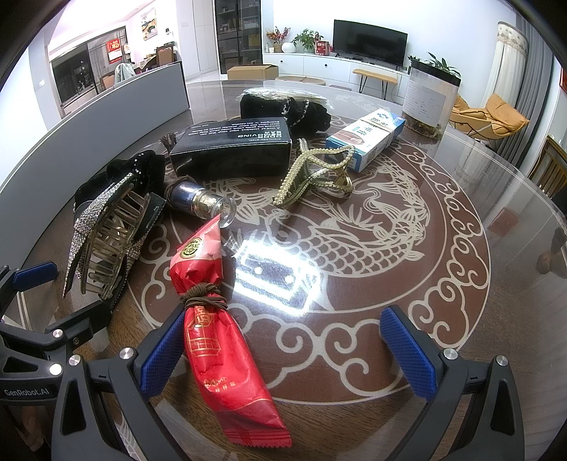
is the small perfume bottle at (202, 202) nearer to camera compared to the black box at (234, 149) Yes.
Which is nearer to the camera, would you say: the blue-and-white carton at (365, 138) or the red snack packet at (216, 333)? red snack packet
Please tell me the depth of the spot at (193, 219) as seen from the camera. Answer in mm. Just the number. 158
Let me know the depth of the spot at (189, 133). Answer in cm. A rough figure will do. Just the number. 18
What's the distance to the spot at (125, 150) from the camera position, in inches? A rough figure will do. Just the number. 10
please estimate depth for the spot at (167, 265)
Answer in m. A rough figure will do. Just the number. 0.13
